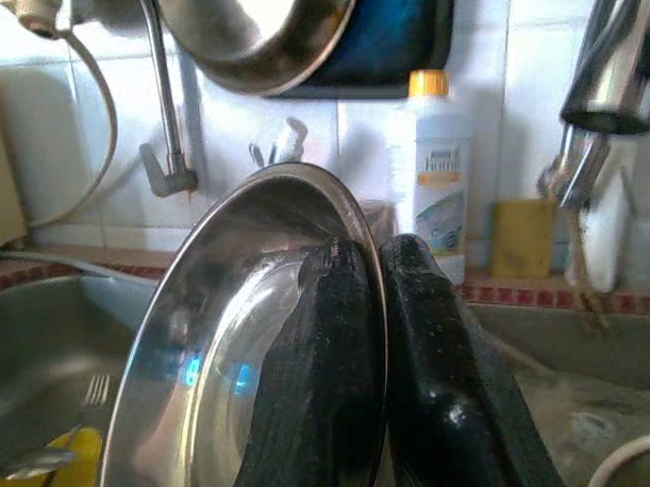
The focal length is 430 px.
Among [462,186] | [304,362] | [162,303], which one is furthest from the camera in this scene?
[462,186]

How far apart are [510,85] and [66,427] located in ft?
2.11

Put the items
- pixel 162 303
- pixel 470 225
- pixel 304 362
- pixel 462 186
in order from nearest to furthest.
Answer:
pixel 304 362 < pixel 162 303 < pixel 462 186 < pixel 470 225

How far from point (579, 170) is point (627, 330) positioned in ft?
0.56

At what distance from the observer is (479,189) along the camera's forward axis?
1.647 feet

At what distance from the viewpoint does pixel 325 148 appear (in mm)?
535

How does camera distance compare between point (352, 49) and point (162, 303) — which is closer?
point (162, 303)

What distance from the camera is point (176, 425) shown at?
0.19 metres

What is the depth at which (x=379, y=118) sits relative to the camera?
50.9cm

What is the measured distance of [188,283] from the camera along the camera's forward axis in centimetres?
20.1

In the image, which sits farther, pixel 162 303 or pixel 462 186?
pixel 462 186

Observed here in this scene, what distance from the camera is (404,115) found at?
424mm

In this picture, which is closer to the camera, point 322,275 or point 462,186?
point 322,275

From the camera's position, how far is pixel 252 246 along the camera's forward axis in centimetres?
19.3

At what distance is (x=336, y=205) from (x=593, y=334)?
434 mm

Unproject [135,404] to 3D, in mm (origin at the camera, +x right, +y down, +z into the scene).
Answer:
(-84, 71, 193)

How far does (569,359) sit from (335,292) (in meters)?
0.47

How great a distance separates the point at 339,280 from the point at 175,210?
1.921 ft

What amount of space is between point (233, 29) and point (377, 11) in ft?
0.49

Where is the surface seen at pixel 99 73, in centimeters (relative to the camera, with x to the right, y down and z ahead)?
(-25.0, -18.9, 47.5)

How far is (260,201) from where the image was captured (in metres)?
0.17

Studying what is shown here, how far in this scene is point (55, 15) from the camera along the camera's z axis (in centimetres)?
36.4

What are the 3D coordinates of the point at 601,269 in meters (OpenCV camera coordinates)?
(0.284, 0.027, 0.436)
